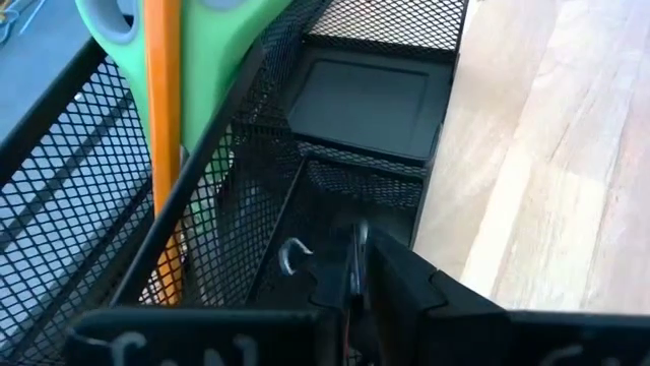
claw alignment to the orange pencil (centimeters; positive means left and down):
5.3, -6.8
sensor-to-orange pencil distance (centimeters):
8.6
